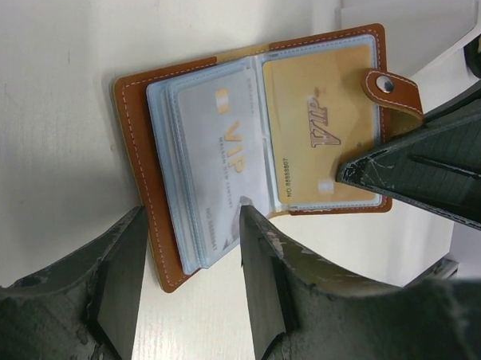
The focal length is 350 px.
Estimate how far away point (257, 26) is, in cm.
19.0
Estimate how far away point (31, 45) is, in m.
0.117
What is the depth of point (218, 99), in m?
0.163
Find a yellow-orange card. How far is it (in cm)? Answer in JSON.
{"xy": [322, 113], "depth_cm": 18.4}
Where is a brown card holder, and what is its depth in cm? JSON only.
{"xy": [400, 101], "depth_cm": 16.9}
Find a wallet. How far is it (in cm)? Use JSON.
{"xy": [245, 120], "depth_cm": 17.7}
